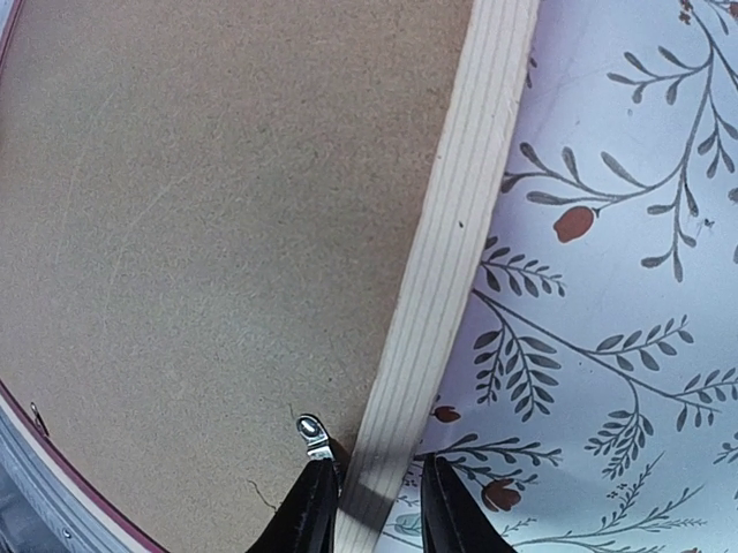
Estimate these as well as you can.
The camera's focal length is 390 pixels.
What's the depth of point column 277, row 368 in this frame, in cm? 10.7 cm
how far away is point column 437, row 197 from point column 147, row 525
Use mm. 197 mm
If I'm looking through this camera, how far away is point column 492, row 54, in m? 0.075 m
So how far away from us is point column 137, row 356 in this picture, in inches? 4.9 in
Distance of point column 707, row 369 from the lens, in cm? 7.8 cm
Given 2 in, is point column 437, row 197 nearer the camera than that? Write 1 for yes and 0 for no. 0
